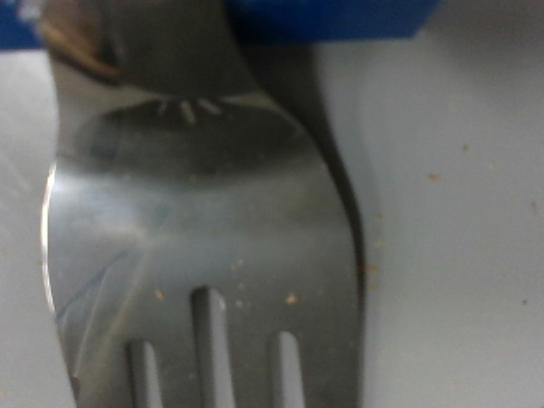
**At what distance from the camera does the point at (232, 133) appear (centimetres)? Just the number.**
7.0

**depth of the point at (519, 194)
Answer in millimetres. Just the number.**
71

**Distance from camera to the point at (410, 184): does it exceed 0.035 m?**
yes

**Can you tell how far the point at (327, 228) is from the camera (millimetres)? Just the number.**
74

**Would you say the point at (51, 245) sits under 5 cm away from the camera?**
no

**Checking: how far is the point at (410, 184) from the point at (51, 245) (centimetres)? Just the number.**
5.2

